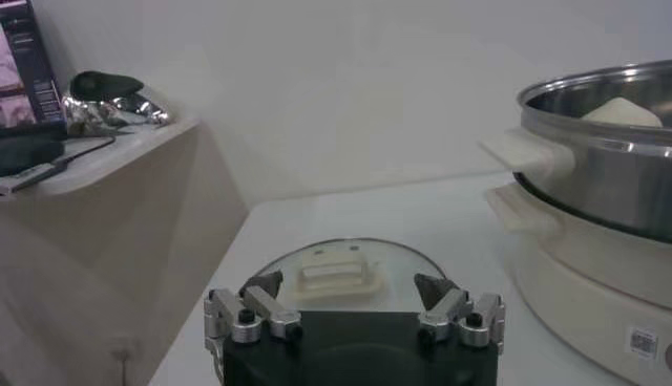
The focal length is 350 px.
Prompt: What's the spatial distance between the spot at pixel 377,230 and the cover seen at 334,275? I need it in cm.
Response: 17.6 cm.

Prompt: closest to cam between the spot at pixel 22,328 and the cover seen at 334,275?
Response: The cover seen at 334,275.

Prompt: In this picture, how far from the camera is the spot at pixel 331,179? I need it in cm.
Response: 72.8 cm.

